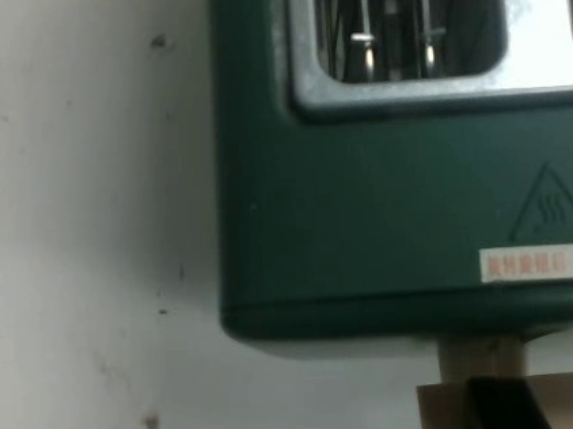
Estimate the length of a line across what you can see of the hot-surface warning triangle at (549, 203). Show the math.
Real size: about 1.5 cm
Opposite edges: (548, 166), (551, 243)
Apparent size = sqrt((551 - 548)^2 + (243 - 166)^2) = 77 px
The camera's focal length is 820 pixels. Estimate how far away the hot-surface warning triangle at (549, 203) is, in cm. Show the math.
Depth = focal length * real size / apparent size = 820 * 1.5 / 77 = 16.0 cm
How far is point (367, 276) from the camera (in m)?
0.155
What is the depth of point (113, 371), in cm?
31.6
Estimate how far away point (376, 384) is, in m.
0.315
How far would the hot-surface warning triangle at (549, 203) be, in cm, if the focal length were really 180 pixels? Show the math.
Depth = focal length * real size / apparent size = 180 * 1.5 / 77 = 3.5 cm
